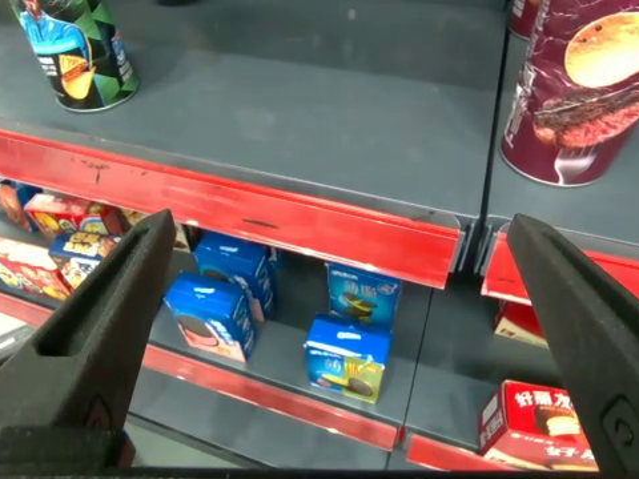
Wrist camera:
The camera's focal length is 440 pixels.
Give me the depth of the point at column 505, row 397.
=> 48.8 centimetres
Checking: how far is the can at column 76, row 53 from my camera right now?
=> 31.3 centimetres
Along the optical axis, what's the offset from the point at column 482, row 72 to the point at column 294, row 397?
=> 23.6 centimetres
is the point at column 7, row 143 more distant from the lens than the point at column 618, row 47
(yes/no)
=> Yes
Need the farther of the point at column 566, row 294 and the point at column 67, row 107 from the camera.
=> The point at column 67, row 107
